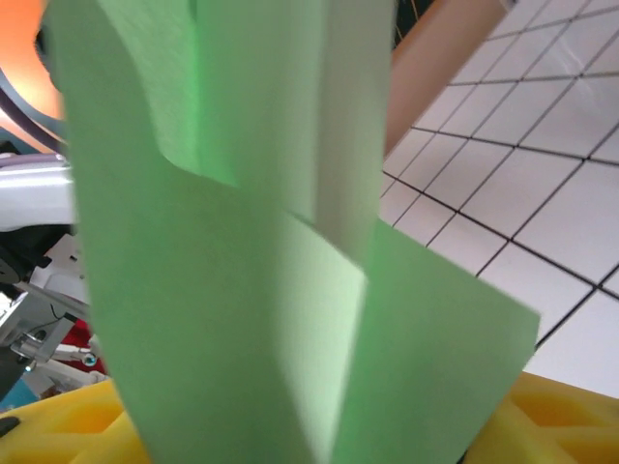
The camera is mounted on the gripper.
Which one's further back, the spot at (234, 130) or the spot at (525, 233)? Reply in plain English. Answer: Between the spot at (234, 130) and the spot at (525, 233), the object deeper in the scene is the spot at (525, 233).
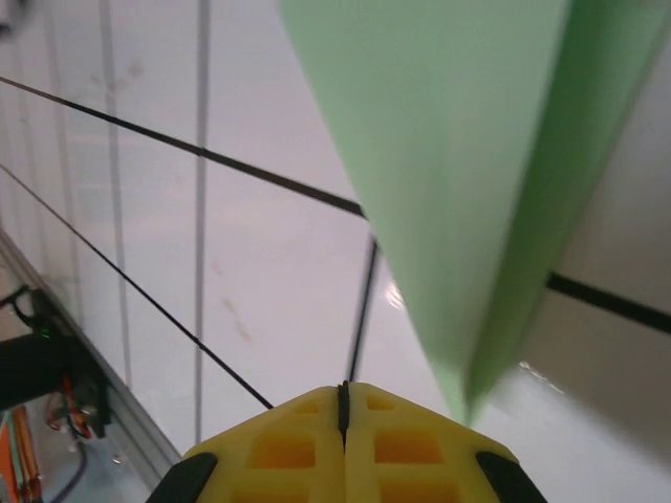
Which one's further back, the spot at (310, 270) or the spot at (31, 100)? Reply in plain English. Answer: Between the spot at (310, 270) and the spot at (31, 100), the object deeper in the scene is the spot at (31, 100).
